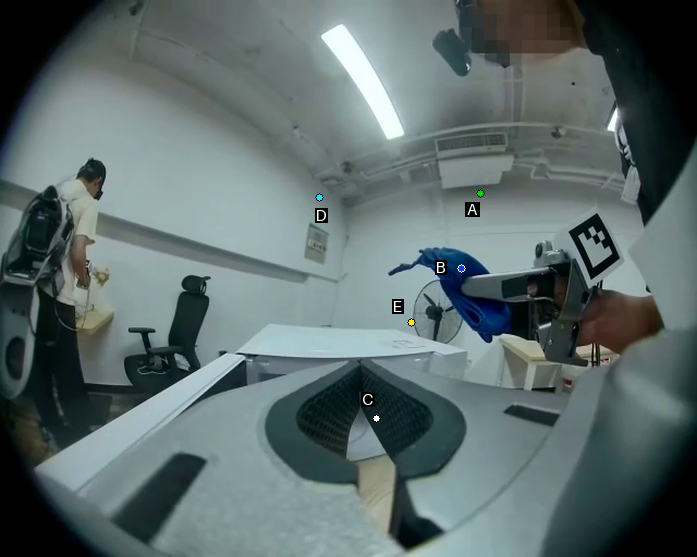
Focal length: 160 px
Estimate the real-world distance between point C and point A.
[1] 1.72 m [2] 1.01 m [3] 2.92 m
[3]
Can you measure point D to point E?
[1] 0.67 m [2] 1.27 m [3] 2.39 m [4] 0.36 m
[3]
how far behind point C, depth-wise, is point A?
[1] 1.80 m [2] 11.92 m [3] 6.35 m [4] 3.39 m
[1]
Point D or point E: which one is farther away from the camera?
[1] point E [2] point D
[2]
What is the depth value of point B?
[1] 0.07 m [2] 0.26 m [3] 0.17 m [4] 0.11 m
[3]
